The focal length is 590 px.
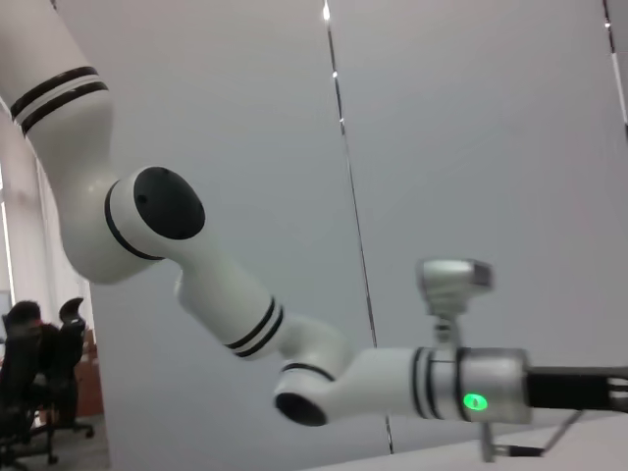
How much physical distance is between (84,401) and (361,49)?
14.424 ft

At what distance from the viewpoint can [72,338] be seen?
13.837ft

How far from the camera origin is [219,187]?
0.845 meters

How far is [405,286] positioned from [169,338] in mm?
339

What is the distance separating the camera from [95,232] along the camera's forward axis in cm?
43.3

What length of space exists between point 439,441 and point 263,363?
266 millimetres

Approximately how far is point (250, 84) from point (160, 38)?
0.143 meters

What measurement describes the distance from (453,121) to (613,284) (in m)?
0.325

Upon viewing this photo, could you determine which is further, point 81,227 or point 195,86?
point 195,86

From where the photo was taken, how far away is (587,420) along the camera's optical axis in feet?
2.738

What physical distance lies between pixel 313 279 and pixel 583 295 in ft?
1.260

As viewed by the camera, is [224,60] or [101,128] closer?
[101,128]

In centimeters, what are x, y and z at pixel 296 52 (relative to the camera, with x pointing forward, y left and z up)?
(86.4, 3.5, 26.7)

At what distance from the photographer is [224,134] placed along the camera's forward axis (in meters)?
0.850

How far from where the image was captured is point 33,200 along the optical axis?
4710mm

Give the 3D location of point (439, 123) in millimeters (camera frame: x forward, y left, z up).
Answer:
(862, -171, 165)

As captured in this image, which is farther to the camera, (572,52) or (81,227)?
(572,52)

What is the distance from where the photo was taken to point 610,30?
0.874 metres

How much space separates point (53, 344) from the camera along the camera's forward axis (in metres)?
4.084

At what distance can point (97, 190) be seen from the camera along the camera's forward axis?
0.439m

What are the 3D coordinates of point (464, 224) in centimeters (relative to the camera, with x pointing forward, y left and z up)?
(85.2, -20.6, 1.8)
